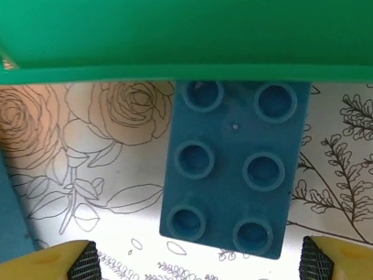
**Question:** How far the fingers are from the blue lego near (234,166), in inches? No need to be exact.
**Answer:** Around 1 in.

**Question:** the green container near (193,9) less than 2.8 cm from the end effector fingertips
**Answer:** No.

